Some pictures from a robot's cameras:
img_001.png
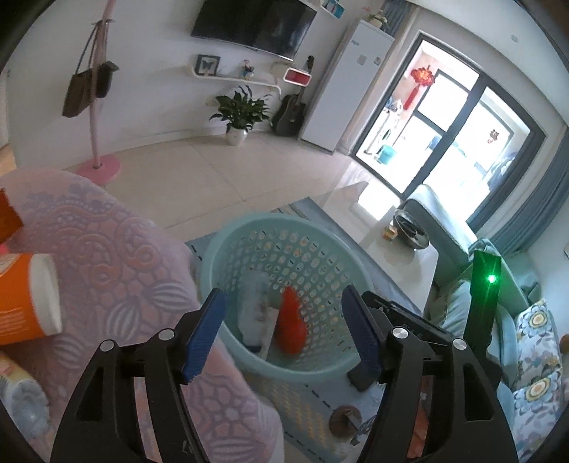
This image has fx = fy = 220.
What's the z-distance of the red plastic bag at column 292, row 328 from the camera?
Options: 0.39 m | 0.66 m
0.39 m
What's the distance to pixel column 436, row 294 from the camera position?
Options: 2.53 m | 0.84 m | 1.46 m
1.46 m
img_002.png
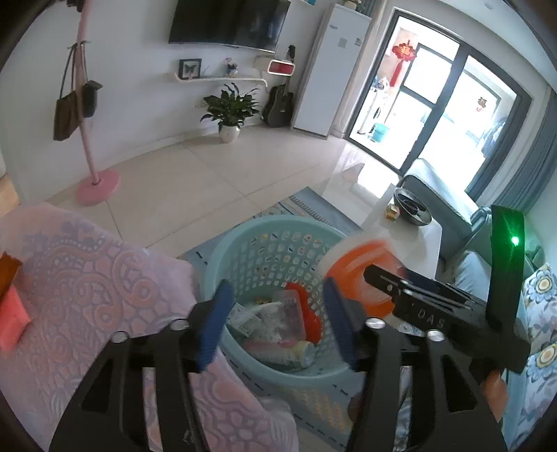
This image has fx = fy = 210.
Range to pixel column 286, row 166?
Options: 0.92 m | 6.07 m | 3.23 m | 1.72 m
1.72 m
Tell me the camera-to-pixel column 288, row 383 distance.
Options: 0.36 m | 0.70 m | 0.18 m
0.18 m
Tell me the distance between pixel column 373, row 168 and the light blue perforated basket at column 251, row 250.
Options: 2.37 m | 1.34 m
2.37 m
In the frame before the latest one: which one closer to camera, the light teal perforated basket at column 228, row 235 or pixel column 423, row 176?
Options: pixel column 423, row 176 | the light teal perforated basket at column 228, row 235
the light teal perforated basket at column 228, row 235
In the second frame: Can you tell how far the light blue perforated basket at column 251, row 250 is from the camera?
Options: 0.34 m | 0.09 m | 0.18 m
0.34 m
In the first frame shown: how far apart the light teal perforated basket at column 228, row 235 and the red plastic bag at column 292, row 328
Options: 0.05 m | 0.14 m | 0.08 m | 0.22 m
0.22 m
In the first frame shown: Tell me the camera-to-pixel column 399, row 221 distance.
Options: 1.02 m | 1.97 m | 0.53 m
1.02 m
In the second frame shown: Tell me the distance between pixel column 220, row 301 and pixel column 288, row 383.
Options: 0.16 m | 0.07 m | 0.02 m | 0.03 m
0.16 m
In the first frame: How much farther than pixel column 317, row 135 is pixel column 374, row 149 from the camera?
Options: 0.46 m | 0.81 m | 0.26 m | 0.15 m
0.81 m
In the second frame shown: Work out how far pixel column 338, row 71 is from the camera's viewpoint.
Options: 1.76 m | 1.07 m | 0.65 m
1.76 m
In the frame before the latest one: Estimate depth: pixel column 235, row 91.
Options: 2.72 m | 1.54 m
1.54 m
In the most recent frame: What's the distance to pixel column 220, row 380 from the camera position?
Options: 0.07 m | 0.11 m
0.11 m
